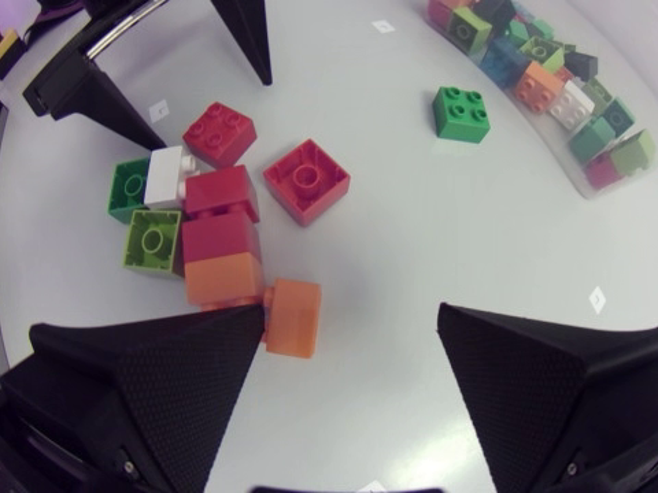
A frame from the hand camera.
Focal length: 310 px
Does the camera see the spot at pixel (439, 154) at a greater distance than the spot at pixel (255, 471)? yes
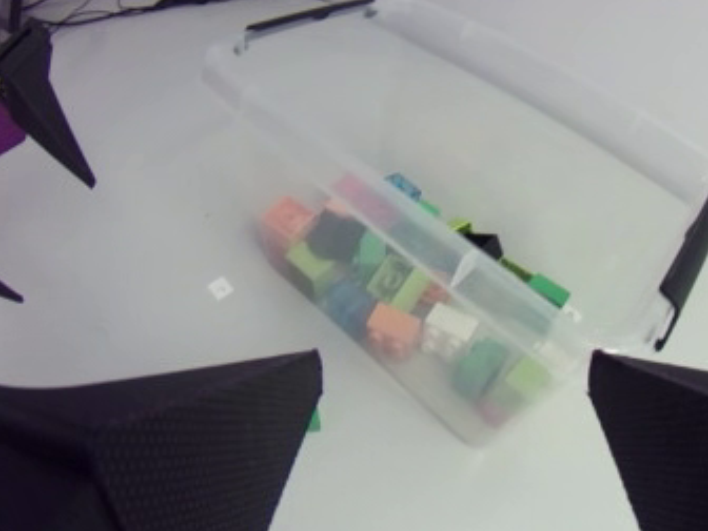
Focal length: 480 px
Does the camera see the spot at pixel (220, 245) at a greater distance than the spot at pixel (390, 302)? yes
